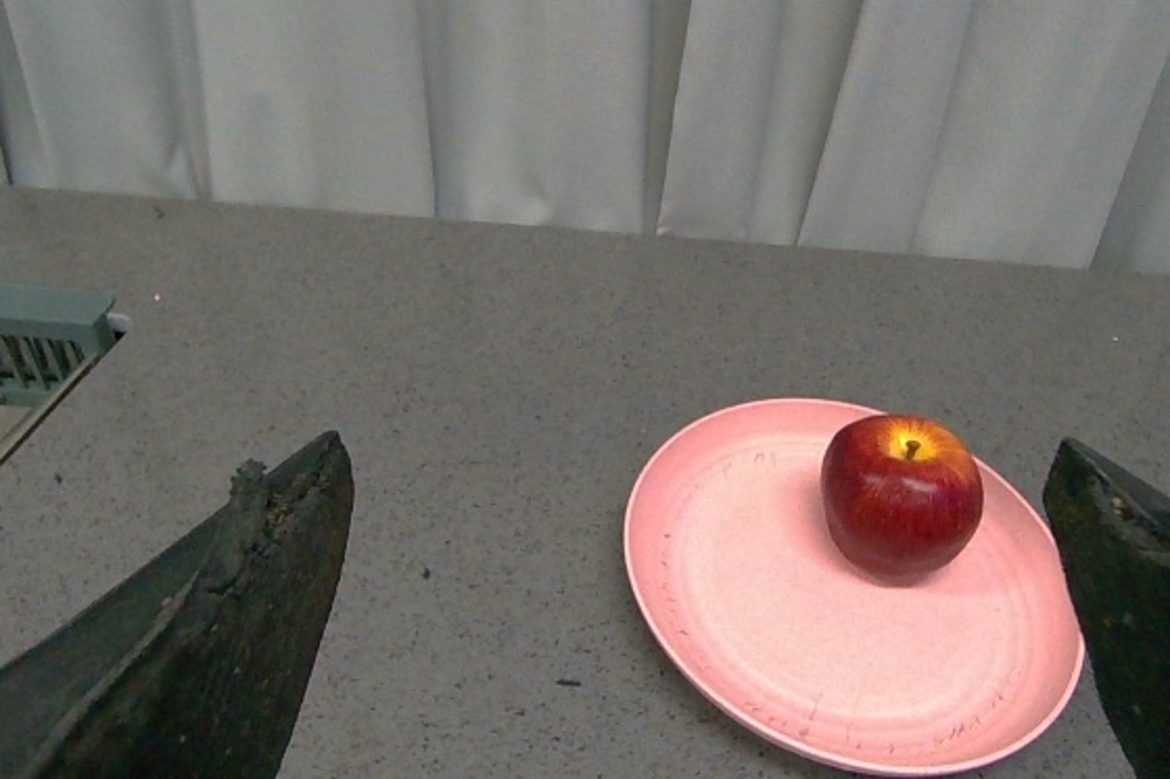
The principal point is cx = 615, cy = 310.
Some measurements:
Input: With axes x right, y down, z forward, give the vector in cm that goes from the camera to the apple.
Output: 13.7, 8.3, 39.8
